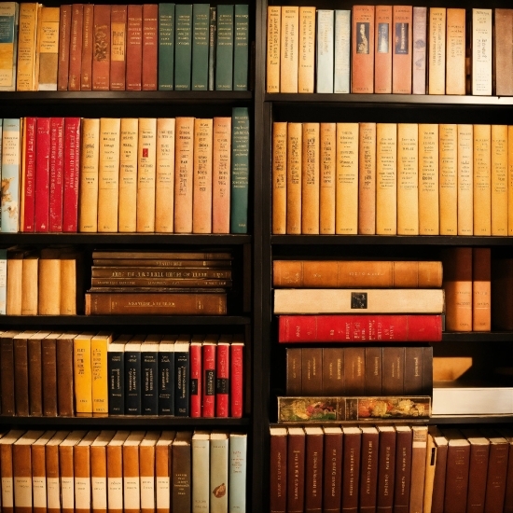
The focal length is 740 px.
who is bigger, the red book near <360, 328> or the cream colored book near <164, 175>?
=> The red book
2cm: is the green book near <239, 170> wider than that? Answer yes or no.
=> Yes
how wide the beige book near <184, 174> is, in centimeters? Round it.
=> 3cm
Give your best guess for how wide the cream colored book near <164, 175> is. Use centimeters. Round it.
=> 4cm
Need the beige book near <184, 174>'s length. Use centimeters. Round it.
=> 22cm
